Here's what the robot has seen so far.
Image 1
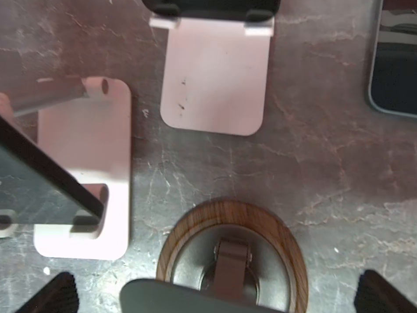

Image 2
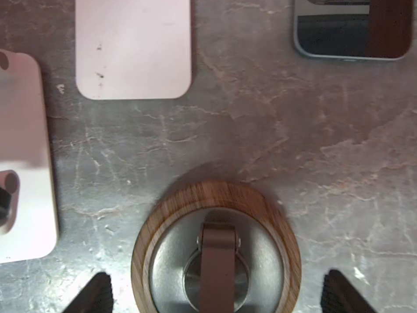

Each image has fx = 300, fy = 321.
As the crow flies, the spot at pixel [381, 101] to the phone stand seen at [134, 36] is 0.153 m.
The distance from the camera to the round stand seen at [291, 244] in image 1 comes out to 0.184 m.
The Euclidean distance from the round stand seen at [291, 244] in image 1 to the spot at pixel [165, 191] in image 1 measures 0.085 m.
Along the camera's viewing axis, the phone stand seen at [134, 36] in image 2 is 0.165 m out.
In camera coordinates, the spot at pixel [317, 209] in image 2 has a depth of 0.182 m.
